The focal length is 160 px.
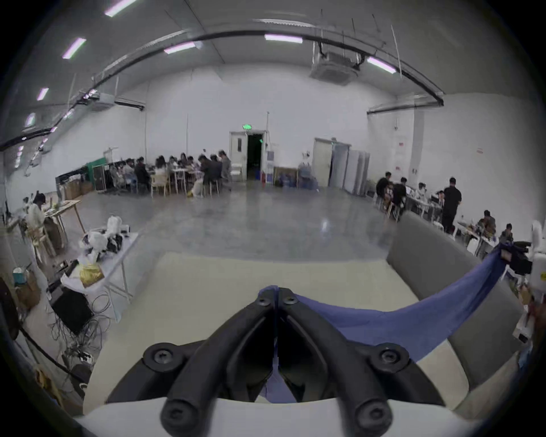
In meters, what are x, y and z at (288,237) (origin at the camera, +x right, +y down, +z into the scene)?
(0.242, 0.299, 2.590)

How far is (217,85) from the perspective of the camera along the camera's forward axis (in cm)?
487.8

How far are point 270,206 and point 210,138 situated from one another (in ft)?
14.24

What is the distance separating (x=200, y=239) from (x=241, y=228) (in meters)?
0.75

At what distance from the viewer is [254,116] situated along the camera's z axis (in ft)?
18.23

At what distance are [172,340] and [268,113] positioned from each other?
6.89 m

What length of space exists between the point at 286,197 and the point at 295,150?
2.55 metres

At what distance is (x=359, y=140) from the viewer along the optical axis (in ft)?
19.43

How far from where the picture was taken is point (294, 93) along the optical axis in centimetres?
518.0

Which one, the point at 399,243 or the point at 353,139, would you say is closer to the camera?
the point at 399,243

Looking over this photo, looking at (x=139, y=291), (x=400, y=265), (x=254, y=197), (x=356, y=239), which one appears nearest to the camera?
(x=139, y=291)

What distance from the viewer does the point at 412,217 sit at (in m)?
0.96

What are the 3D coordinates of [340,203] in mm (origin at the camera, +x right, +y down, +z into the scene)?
(2086, -477, 4754)

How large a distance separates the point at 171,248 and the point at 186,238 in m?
0.33

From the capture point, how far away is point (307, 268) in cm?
116.2

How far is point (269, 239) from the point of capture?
8.143ft

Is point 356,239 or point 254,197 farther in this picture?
point 254,197

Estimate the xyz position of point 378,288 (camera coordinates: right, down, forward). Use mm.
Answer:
(757, 500, 944)

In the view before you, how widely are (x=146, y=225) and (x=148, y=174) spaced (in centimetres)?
267.6

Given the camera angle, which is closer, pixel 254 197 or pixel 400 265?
pixel 400 265

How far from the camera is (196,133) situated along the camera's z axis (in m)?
5.65

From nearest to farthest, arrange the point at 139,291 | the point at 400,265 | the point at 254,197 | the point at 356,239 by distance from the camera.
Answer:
the point at 139,291 < the point at 400,265 < the point at 356,239 < the point at 254,197

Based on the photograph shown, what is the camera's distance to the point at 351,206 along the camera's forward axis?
15.085ft
